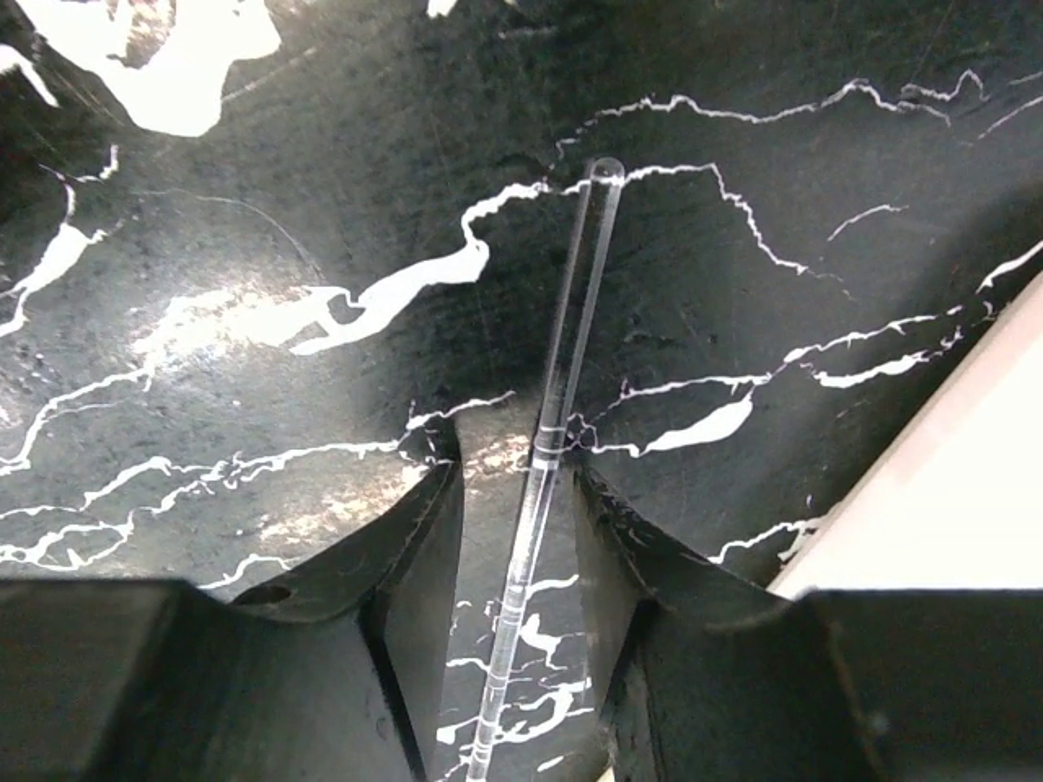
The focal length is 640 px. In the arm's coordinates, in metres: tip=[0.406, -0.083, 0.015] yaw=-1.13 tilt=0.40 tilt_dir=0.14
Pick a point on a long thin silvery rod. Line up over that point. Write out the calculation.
Long thin silvery rod: at (603, 183)
Spot straight below the gripper: (513, 470)
Offset right in the image ≈ 0.017 m
Offset up in the image ≈ 0.066 m
Image right, in the arm's axes = (cos(yaw), sin(yaw)) = (cos(-1.13), sin(-1.13)) = (0.427, -0.904)
Image up, in the arm's axes = (-sin(yaw), cos(yaw)) = (0.904, 0.427)
Move = offset right · image right + offset up · image up = 0.017 · (0.427, -0.904) + 0.066 · (0.904, 0.427) = (0.067, 0.013) m
Goal = tip + move = (0.406, -0.083) + (0.067, 0.013) = (0.473, -0.070) m
Distance to move = √(0.067² + 0.013²) = 0.068 m
Already lined up (within 0.02 m)? 0.068 ≥ 0.02, so no
